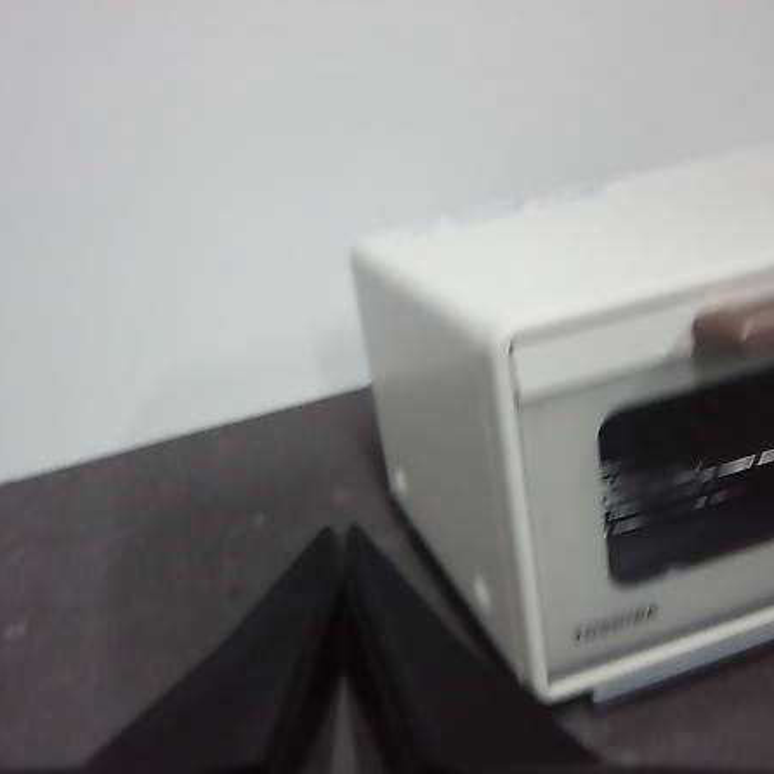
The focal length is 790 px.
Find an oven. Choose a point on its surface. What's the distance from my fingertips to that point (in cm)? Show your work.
Where the fingertips would meet: pixel (349, 547), depth ≈ 12.3 cm
Oven: pixel (469, 412), depth ≈ 32.7 cm
Forward = object depth - fingertip depth = 32.7 - 12.3 = 20.4 cm
Right of the fingertips ≈ 5.2 cm
Down from the fingertips ≈ -0.7 cm
Distance = √(forward² + right² + down²) = √(20.4² + 5.2² + (-0.7)²) = 21.1 cm
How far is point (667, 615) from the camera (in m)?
0.352
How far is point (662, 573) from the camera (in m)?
0.345
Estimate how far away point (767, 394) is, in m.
0.328
